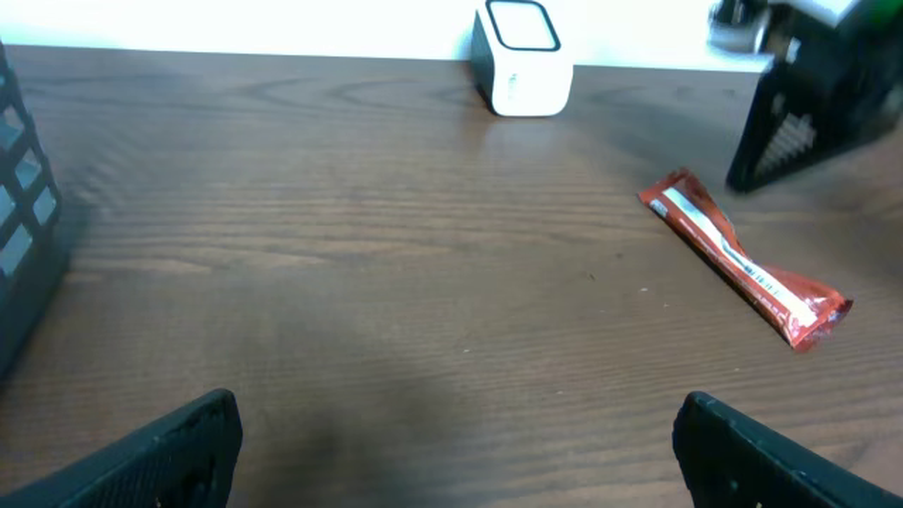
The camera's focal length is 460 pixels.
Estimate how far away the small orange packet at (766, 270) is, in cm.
34.2
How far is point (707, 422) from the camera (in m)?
0.084
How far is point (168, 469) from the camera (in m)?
0.077
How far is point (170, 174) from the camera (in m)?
0.351
